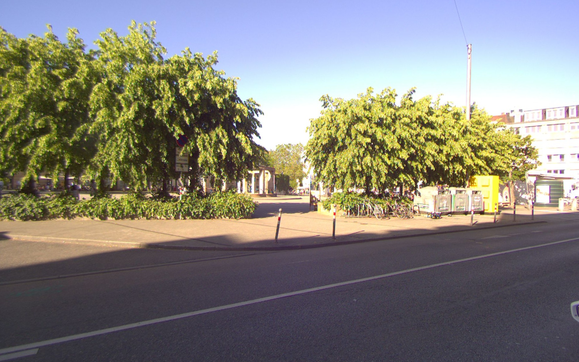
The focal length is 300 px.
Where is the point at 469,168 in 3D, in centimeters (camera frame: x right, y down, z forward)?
(1279, -86, 2132)

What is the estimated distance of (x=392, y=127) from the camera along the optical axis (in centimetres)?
1653

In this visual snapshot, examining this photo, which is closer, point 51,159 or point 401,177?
point 51,159

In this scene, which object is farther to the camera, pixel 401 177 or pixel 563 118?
pixel 563 118

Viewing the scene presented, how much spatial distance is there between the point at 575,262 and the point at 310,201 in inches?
528

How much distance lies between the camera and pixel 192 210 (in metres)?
13.5

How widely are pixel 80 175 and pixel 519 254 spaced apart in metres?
14.4

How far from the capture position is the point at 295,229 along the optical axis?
11.1m

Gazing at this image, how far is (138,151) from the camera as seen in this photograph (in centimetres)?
1261

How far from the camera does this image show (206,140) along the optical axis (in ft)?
42.3

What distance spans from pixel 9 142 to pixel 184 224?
7135 millimetres

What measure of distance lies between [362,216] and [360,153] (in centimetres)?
322

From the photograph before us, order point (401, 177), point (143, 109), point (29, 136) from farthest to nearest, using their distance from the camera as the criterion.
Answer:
point (401, 177) > point (143, 109) > point (29, 136)

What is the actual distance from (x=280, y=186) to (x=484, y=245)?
65.2 m

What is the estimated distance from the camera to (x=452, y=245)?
26.2ft

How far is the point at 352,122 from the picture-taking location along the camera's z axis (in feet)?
53.1

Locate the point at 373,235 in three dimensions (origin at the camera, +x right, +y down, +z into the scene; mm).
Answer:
(2812, 1743, 10020)

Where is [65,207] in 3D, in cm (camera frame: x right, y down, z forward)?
(-917, 106, 1248)

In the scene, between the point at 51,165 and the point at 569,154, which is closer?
the point at 51,165

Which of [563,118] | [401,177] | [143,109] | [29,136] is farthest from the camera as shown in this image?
[563,118]

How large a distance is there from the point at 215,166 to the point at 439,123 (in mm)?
13160

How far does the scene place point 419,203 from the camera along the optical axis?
689 inches

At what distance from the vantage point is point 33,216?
12213 mm
